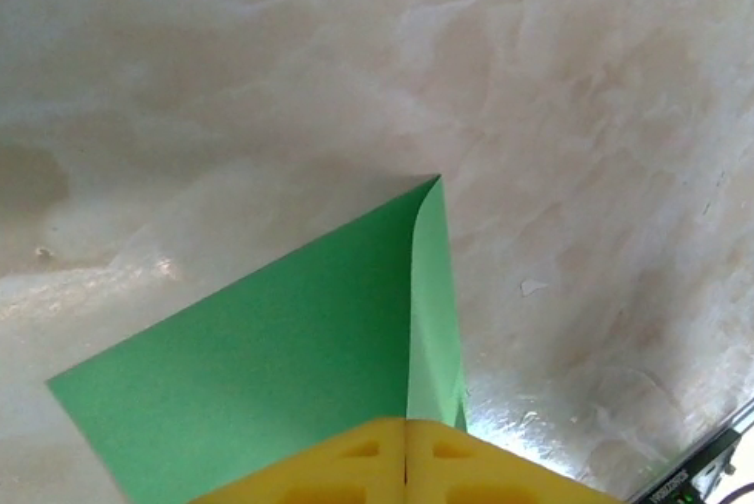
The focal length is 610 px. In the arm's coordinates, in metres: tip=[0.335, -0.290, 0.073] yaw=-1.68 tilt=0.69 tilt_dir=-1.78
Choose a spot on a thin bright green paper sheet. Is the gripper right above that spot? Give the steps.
Thin bright green paper sheet: pixel (337, 338)
Spot straight below the gripper: (241, 285)
Error right in the image ≈ 0.022 m
Error up in the image ≈ -0.025 m
Image right, in the arm's axes = (cos(yaw), sin(yaw)) = (cos(-1.68), sin(-1.68)) = (-0.109, -0.994)
Image up, in the arm's axes = (-sin(yaw), cos(yaw)) = (0.994, -0.109)
Move = error right · image right + error up · image up = 0.022 · (-0.109, -0.994) + (-0.025) · (0.994, -0.109) = (-0.027, -0.019) m
New position = tip + move = (0.335, -0.290) + (-0.027, -0.019) = (0.308, -0.309) m
Length of the move = √((-0.027)² + (-0.019)²) = 0.033 m
Lined up (within 0.02 m)? 0.033 ≥ 0.02, so no
